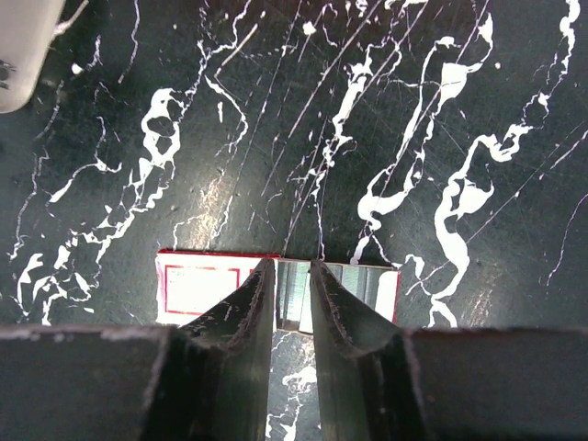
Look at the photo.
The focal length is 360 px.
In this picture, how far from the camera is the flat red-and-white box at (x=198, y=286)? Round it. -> 20 cm.
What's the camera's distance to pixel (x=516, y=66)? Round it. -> 18 cm.
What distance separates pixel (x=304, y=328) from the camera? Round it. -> 20 cm.
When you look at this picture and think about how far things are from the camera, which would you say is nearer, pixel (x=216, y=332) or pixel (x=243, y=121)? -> Pixel (x=216, y=332).
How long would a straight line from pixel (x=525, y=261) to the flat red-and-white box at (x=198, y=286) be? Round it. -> 17 cm.
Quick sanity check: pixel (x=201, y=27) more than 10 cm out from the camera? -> Yes.
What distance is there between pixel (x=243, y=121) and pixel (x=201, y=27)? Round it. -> 6 cm.
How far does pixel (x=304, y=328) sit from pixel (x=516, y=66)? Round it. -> 18 cm.
